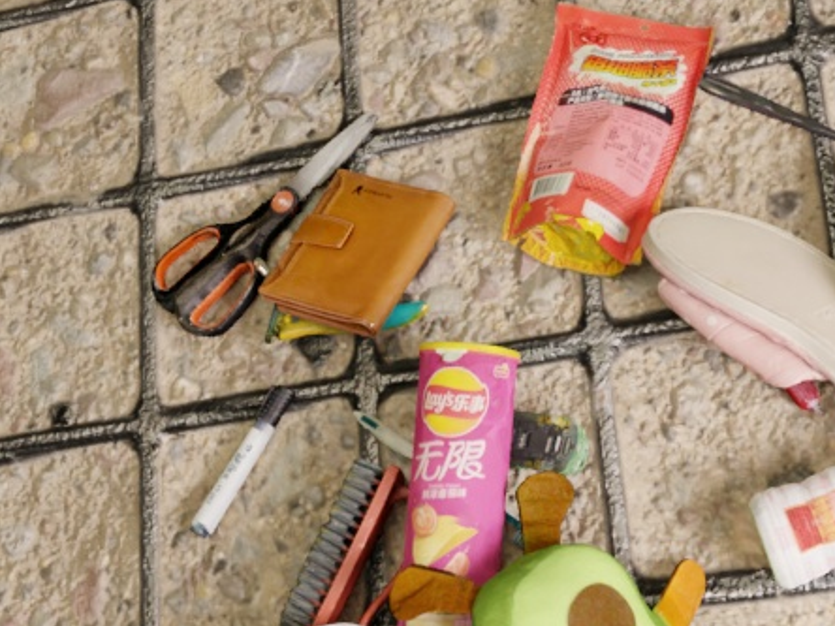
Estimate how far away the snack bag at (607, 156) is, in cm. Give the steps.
Edges: (637, 18), (571, 270)
True size across the view ≈ 19.3 cm
Size in pixels = √((637 - 571)² + (270 - 18)²) = 260 px
Focal length ≈ 1730 px
Distance = focal length · true size / size in pixels = 1730 · 19.3 / 260 = 128.4 cm
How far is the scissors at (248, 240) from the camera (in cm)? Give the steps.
Edges: (171, 313), (371, 115)
True size across the view ≈ 22.3 cm
Size in pixels = √((371 - 171)² + (313 - 115)²) = 281 px
Distance = focal length · true size / size in pixels = 1730 · 22.3 / 281 = 137.3 cm
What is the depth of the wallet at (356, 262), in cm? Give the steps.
Edges: (396, 182), (312, 322)
True size across the view ≈ 12.4 cm
Size in pixels = √((396 - 312)² + (322 - 182)²) = 163 px
Distance = focal length · true size / size in pixels = 1730 · 12.4 / 163 = 131.6 cm
